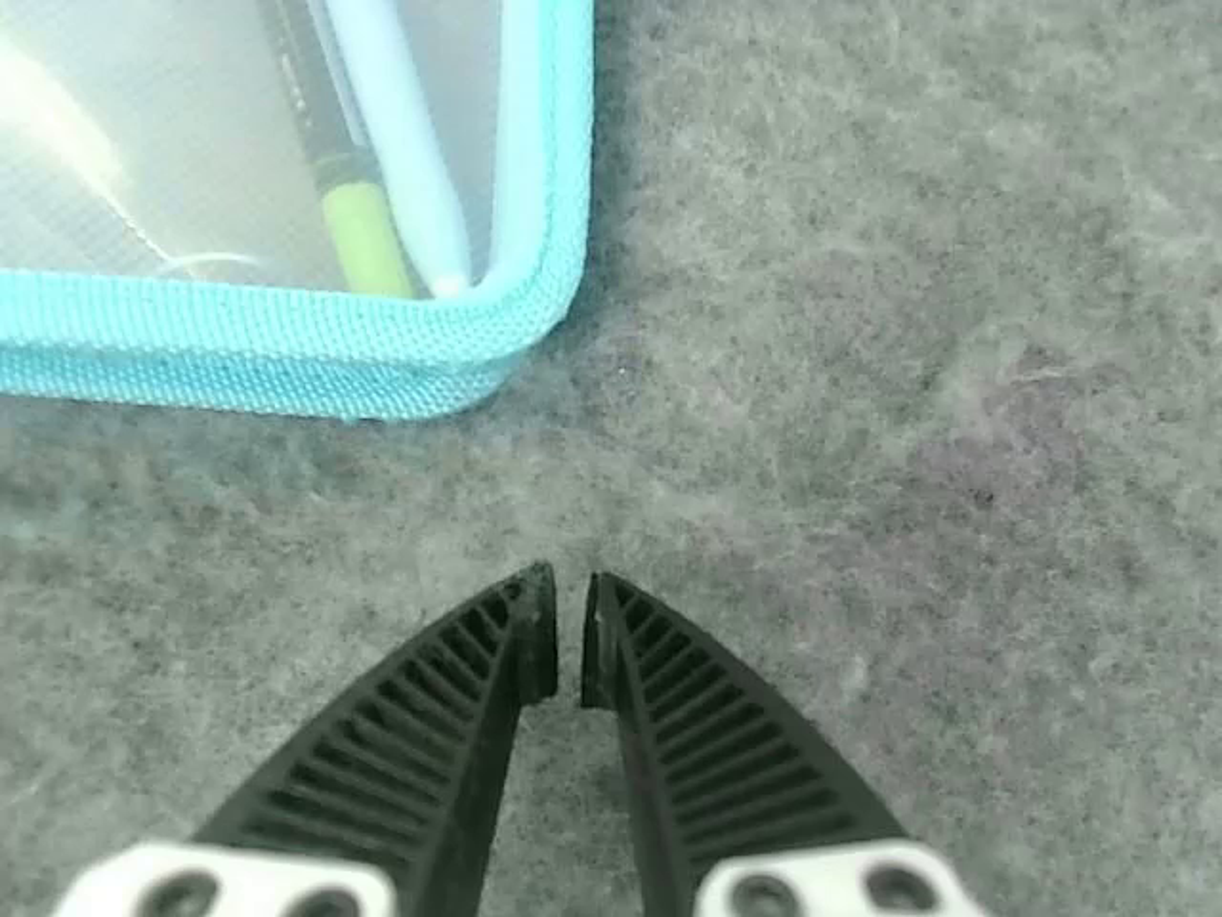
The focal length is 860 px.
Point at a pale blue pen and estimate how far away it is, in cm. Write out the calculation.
Position in the image: (405, 161)
Opposite edges: (374, 153), (434, 134)
Apparent size = √((434 − 374)² + (153 − 134)²) = 63 px
True size ≈ 1.1 cm
Depth = focal length × true size ÷ apparent size = 860 × 1.1 ÷ 63 = 15.0 cm
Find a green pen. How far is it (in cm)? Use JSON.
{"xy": [365, 237], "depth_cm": 15.1}
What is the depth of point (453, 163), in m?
0.154
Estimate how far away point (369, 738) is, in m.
0.096
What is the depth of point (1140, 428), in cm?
16.0
